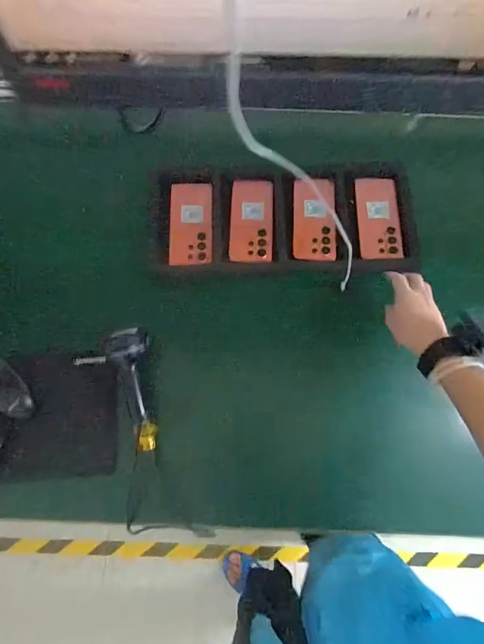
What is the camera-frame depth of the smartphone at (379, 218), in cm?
71.2
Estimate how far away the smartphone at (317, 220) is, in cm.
70.5
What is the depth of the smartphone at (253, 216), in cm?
70.4
